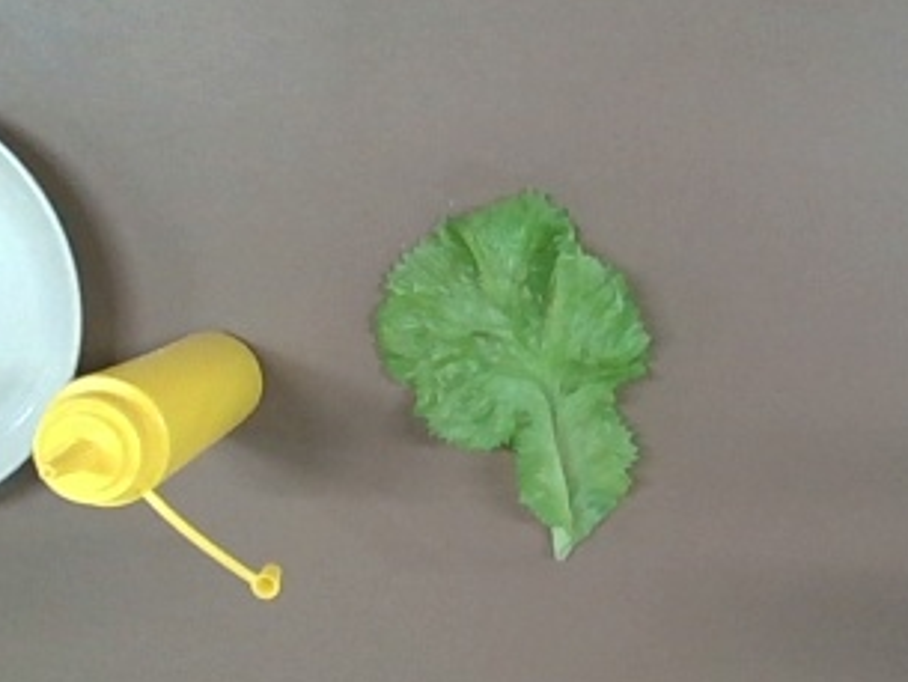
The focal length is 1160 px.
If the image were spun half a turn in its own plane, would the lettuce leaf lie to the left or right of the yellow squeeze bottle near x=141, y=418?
left

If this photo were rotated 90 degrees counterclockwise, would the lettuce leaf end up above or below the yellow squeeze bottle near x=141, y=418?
above

